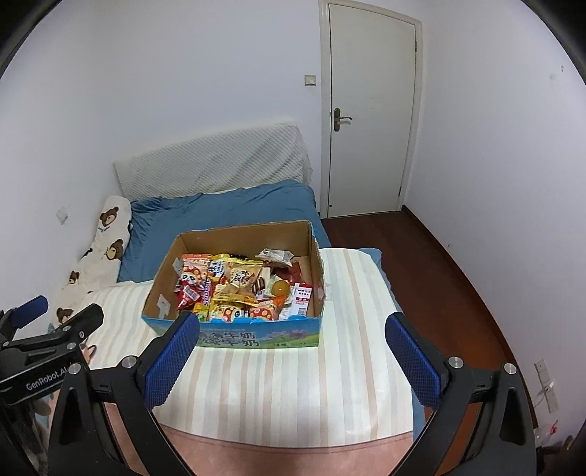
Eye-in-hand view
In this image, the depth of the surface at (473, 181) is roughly 118.8 cm.
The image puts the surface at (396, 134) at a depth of 166.7 cm.
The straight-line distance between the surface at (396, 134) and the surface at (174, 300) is 203.6 cm.
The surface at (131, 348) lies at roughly 38.7 cm from the camera.
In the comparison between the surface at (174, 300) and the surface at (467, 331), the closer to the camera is the surface at (174, 300).
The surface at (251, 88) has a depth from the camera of 130.2 cm.
